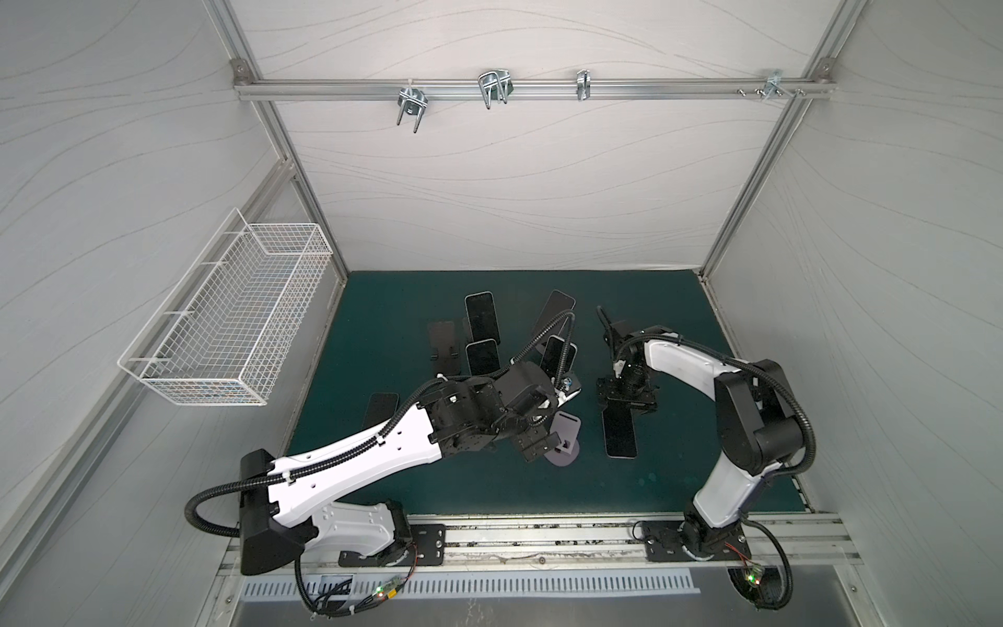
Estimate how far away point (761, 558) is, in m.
0.754
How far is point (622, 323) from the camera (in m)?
0.818
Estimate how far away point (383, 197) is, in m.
1.047
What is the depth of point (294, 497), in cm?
40.2
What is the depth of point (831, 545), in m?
0.760
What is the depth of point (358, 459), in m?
0.426
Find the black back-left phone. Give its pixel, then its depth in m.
(480, 307), 0.959 m
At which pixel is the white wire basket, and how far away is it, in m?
(225, 335), 0.694 m
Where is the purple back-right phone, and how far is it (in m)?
(559, 306), 1.003 m
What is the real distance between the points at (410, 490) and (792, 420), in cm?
70.9
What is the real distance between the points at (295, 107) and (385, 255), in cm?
46.2
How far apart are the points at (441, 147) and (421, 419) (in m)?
0.707
